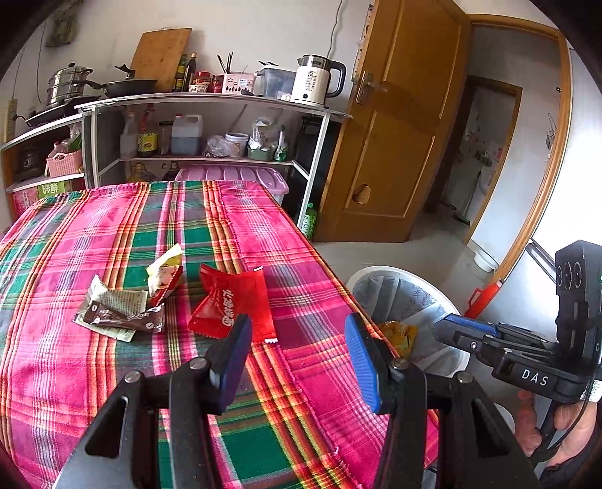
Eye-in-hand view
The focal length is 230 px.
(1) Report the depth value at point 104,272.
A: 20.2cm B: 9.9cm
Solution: A
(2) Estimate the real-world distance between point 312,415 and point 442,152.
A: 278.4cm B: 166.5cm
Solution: B
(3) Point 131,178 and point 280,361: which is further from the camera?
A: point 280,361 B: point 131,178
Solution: B
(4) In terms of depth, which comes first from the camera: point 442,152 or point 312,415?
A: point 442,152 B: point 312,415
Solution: B
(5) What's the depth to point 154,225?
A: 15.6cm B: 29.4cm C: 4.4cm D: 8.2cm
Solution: B
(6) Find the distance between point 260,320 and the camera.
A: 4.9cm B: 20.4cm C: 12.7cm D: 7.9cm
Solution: B
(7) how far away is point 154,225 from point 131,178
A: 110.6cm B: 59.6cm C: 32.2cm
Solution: A
